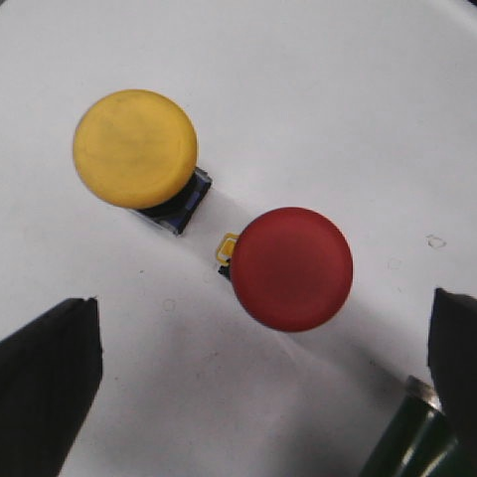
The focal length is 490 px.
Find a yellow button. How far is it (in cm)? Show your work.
Location: (133, 148)
Opposite edges: (73, 149), (198, 149)
Span in the image = 198 - 73 = 125 px
True span ≈ 3.8 cm
Distance from the camera = focal length × true span / span in the image = 490 × 3.8 / 125 = 14.9 cm
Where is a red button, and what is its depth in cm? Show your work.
Location: (293, 266)
Opposite edges: (257, 218), (326, 321)
Span in the image = √((326 - 257)² + (321 - 218)²) = 124 px
True span ≈ 3.8 cm
Distance from the camera = focal length × true span / span in the image = 490 × 3.8 / 124 = 15.0 cm
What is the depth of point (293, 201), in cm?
23.0
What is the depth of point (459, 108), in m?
0.25
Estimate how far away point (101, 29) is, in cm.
23.6
